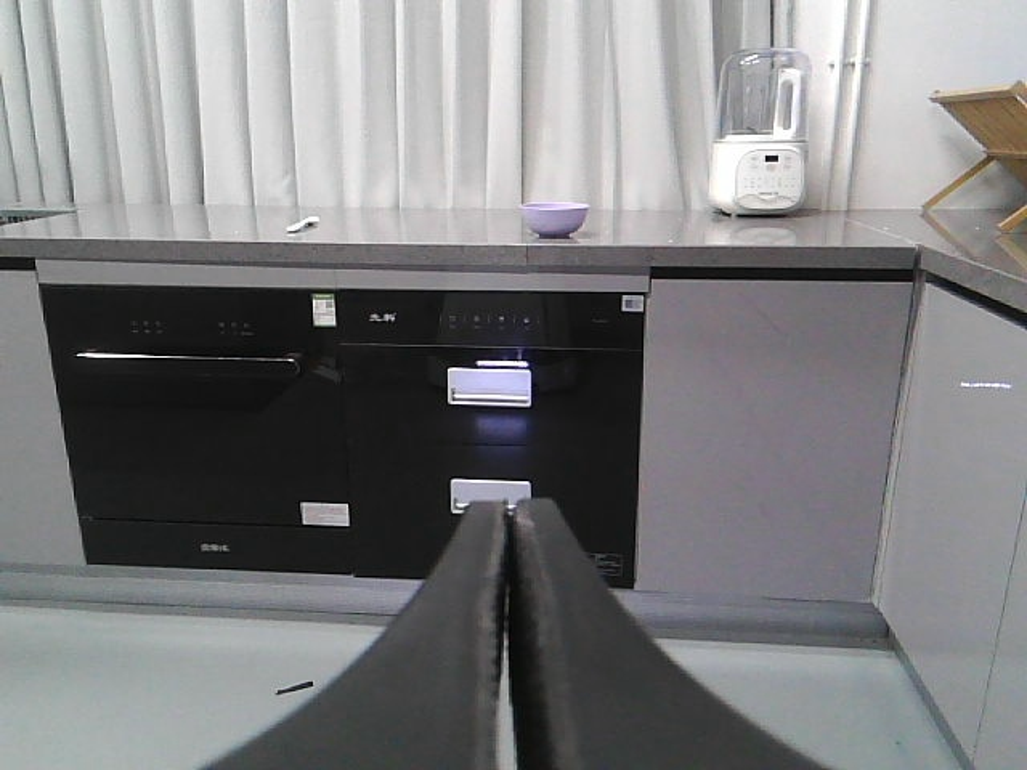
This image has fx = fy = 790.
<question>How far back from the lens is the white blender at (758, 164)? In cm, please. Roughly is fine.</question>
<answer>Maybe 177 centimetres.</answer>
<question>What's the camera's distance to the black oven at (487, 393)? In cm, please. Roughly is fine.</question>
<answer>Roughly 155 centimetres from the viewpoint.</answer>
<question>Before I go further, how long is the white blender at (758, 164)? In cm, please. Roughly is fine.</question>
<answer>Approximately 37 centimetres.</answer>
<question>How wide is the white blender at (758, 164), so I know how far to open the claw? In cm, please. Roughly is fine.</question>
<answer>21 centimetres, roughly.</answer>
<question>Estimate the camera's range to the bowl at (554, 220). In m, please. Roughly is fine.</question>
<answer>Maybe 1.49 metres.</answer>
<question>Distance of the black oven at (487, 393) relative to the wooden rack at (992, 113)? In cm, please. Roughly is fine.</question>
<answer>Roughly 120 centimetres in a straight line.</answer>
